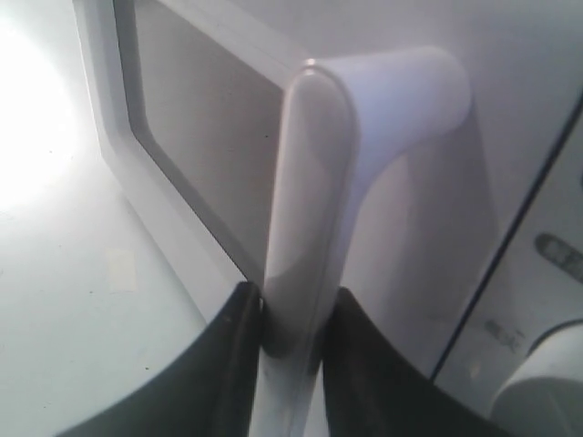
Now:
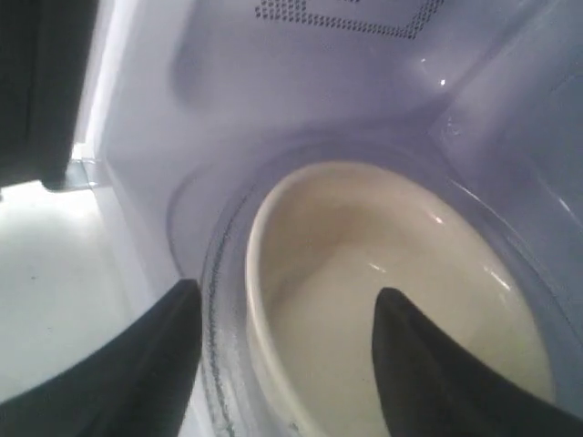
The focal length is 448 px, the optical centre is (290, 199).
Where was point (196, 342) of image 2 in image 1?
on the gripper
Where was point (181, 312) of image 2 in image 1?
on the gripper
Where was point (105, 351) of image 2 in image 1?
on the gripper
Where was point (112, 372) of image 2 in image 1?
on the gripper
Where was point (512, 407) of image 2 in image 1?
on the gripper
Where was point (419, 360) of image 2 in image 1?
on the gripper
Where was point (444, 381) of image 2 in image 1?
on the gripper
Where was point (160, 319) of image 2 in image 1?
on the gripper
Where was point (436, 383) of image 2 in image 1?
on the gripper
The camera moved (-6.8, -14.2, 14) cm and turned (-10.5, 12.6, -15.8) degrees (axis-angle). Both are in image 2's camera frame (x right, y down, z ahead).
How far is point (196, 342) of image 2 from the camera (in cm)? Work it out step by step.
In image 1: it moves with the camera, so can't triangulate
Depth by eye ~ 10.5 cm
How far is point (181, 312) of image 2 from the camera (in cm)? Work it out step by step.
In image 1: it moves with the camera, so can't triangulate
Depth by eye ~ 9.8 cm
